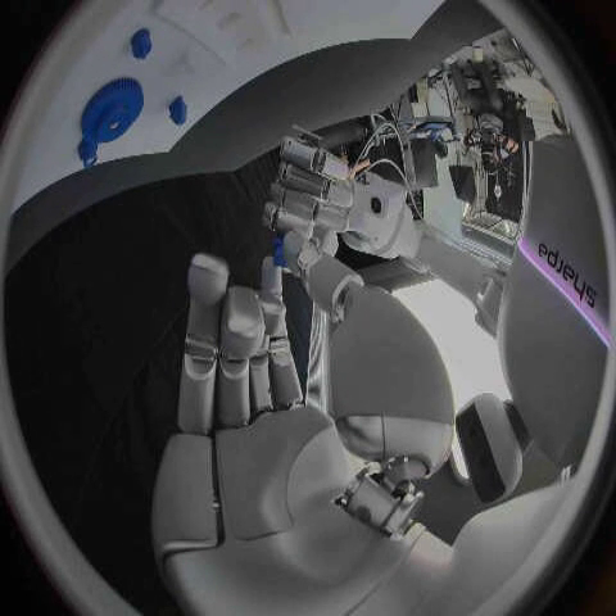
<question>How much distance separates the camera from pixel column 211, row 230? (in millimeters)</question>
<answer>863</answer>
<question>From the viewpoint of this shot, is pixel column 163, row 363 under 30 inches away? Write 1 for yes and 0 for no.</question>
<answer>1</answer>
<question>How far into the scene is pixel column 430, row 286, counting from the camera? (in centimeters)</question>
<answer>193.1</answer>
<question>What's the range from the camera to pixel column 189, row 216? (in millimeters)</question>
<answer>709</answer>
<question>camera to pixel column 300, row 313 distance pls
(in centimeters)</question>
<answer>219.2</answer>
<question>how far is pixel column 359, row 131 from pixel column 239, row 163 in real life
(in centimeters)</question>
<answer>116.8</answer>
